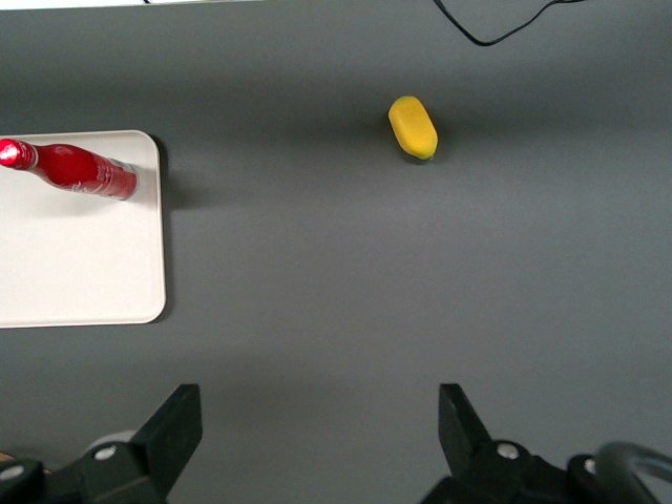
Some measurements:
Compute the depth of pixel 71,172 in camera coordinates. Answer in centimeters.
Approximately 43.7 centimeters
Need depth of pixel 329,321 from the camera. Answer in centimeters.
Approximately 56.2 centimeters
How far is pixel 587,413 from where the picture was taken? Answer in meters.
Approximately 0.560 meters
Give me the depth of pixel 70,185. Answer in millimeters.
Approximately 446 millimeters
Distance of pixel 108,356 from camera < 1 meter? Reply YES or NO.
YES
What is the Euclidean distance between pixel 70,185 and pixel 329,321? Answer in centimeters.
Approximately 35.1 centimeters
